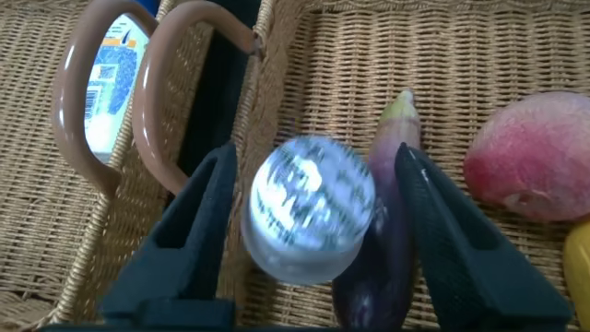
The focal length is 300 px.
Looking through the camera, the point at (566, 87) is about 219 mm away.
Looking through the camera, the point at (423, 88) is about 235 mm away.
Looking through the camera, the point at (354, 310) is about 160 mm away.
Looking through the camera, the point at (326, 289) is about 201 mm away.
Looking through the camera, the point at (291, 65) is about 259 mm away.
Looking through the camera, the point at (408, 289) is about 163 mm away.
